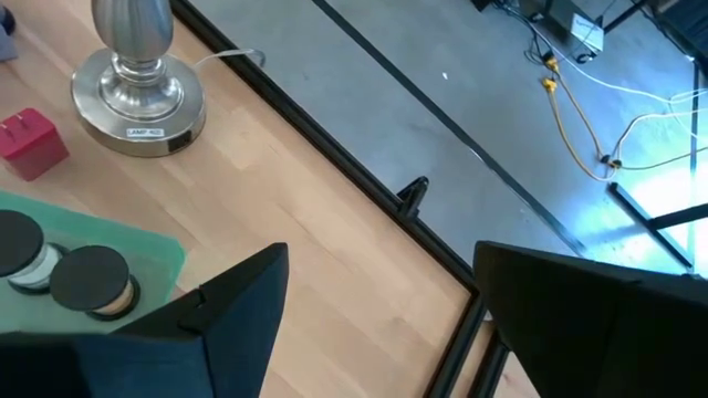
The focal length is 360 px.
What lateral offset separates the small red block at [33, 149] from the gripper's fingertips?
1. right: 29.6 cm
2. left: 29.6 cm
2.
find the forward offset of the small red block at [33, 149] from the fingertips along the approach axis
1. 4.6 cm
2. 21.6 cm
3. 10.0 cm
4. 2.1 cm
2.
